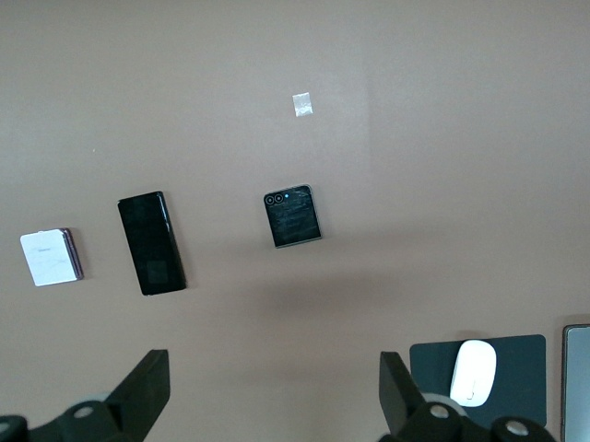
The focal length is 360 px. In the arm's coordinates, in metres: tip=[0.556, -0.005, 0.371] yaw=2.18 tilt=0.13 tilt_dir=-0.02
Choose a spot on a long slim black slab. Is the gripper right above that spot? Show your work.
Long slim black slab: at (152, 241)
Spot straight below the gripper: (310, 217)
Error right in the picture ≈ -0.246 m
Error up in the picture ≈ -0.034 m
Picture right, in the arm's axes = (cos(yaw), sin(yaw)) = (cos(2.18), sin(2.18)) = (-0.572, 0.820)
Picture up, in the arm's axes = (-sin(yaw), cos(yaw)) = (-0.820, -0.572)
Move = error right * picture right + error up * picture up = -0.246 * (-0.572, 0.820) + (-0.034) * (-0.820, -0.572) = (0.169, -0.182) m
Target = tip + move = (0.556, -0.005) + (0.169, -0.182) = (0.725, -0.187) m
Distance to move = sqrt(0.169^2 + (-0.182)^2) = 0.248 m
Lined up (within 0.02 m)? 0.248 >= 0.02, so no
